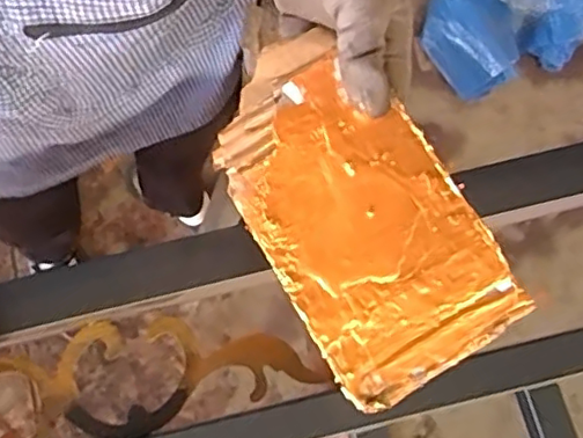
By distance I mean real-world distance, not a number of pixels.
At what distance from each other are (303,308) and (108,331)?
0.22 meters

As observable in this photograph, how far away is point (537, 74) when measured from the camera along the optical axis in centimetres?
147.1

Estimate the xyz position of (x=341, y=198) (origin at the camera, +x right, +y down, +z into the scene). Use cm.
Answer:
(2.7, -1.2, 37.5)

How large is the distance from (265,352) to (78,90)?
24.2cm

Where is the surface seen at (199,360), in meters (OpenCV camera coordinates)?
(-0.072, 0.107, 0.526)

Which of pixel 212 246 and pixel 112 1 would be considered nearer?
pixel 112 1

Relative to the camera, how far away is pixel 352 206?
1.230ft

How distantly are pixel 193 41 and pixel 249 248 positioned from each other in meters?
0.18

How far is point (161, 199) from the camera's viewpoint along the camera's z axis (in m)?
1.14

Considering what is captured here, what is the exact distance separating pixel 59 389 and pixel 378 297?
0.902ft

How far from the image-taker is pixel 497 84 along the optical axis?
1.44 meters

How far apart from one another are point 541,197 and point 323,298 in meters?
0.26

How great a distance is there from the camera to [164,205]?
3.815 ft

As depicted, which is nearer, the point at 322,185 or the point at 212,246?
the point at 322,185

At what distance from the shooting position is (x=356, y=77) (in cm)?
36.5

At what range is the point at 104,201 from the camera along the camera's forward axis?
1.30 m

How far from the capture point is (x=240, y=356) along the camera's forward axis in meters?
0.53

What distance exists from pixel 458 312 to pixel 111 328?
0.28 metres

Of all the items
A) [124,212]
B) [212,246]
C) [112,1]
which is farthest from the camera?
[124,212]

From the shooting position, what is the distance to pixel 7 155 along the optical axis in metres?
0.58

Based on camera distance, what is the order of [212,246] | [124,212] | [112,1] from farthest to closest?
[124,212], [212,246], [112,1]

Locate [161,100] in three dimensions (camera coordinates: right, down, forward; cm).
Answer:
(-12.9, -11.7, 65.1)
